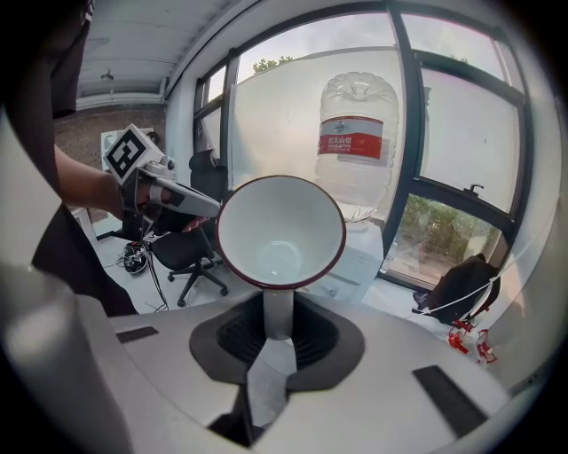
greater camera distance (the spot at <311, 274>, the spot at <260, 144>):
The spot at <260, 144>
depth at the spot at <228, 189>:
162.5 centimetres
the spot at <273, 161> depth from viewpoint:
116.2 centimetres
